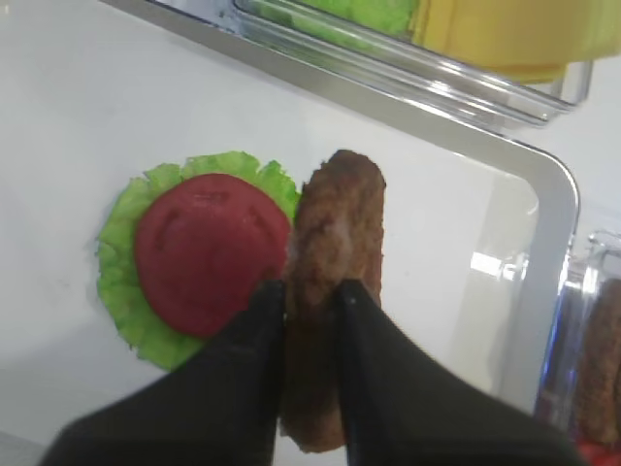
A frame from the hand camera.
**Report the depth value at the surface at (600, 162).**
0.319 m.

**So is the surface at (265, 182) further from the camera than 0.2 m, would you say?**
Yes.

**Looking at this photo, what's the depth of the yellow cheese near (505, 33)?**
0.268 m.

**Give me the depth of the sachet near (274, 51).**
This photo doesn't show any sachet.

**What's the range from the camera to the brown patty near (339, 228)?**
0.117 m.

